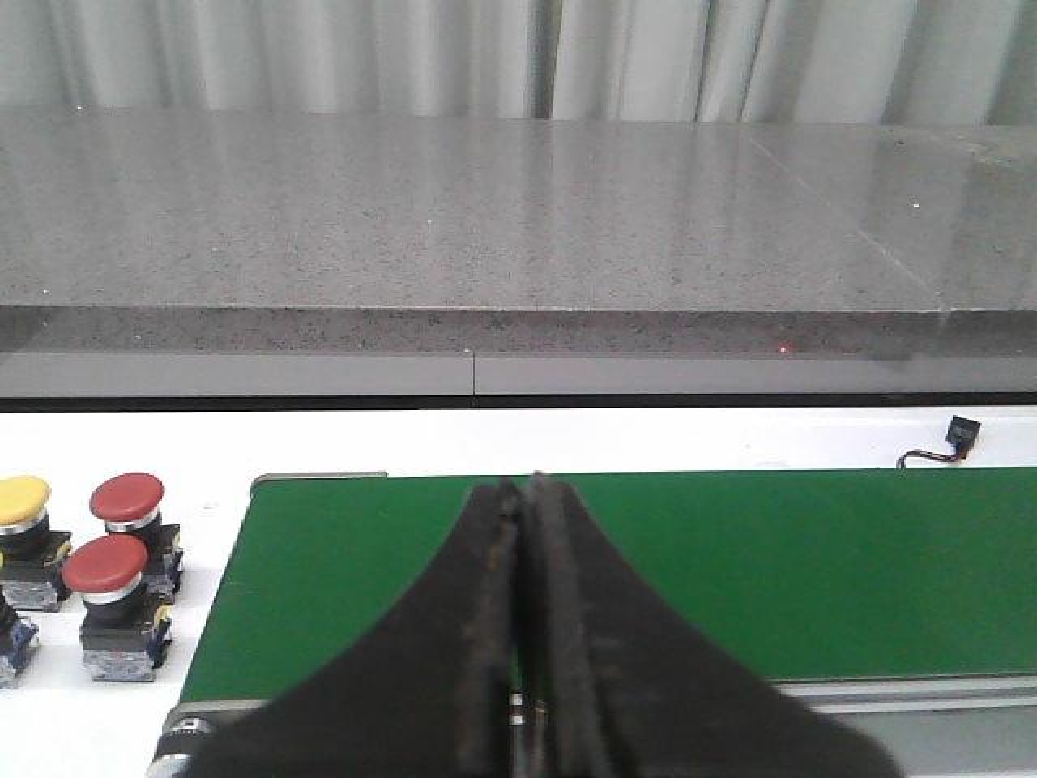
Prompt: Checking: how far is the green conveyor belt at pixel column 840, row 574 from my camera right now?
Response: 16.2 in

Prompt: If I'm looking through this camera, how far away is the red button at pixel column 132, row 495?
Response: 17.5 in

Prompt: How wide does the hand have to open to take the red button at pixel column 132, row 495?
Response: 1.5 in

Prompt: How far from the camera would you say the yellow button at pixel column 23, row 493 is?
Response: 17.4 in

